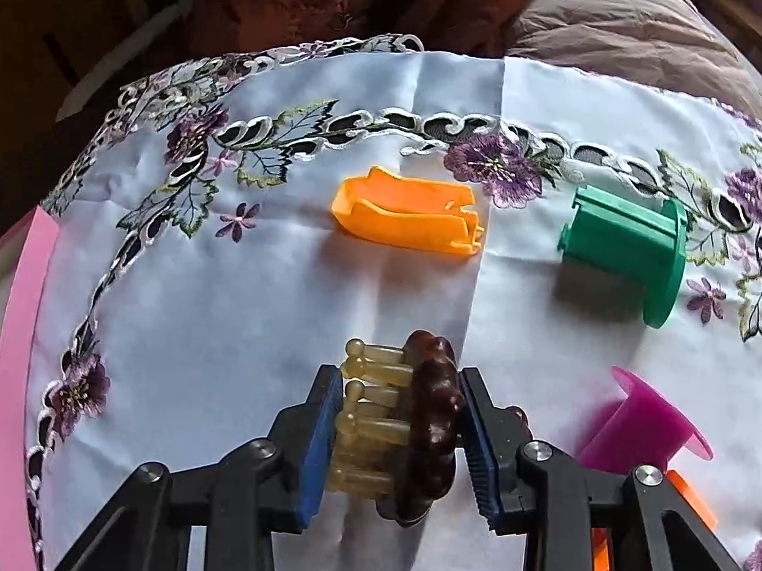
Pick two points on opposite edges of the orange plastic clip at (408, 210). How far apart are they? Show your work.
Actual size ≈ 3.4 cm
Edge pixels: (401, 248), (416, 178)
Size in the image = √((416 - 401)² + (248 - 178)²) = 72 px
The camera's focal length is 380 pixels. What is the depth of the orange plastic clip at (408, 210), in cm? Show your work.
Depth = focal length · actual size / size in the image = 380 · 3.4 / 72 = 17.9 cm
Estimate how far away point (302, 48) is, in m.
0.310
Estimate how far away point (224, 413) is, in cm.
14.8
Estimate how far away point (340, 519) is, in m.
0.125
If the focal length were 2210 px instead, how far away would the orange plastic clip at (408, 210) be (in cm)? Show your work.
Depth = focal length · actual size / size in the image = 2210 · 3.4 / 72 = 104.4 cm
